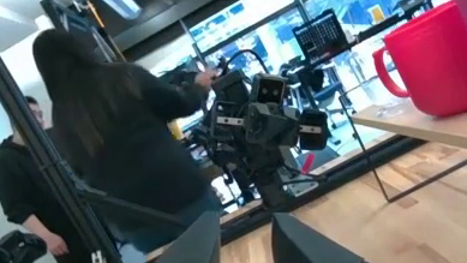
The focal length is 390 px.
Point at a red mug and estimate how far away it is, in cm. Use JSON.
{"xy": [448, 73], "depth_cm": 32.9}
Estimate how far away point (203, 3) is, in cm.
435.5
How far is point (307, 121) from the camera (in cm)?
62.3
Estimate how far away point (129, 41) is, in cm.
448.1
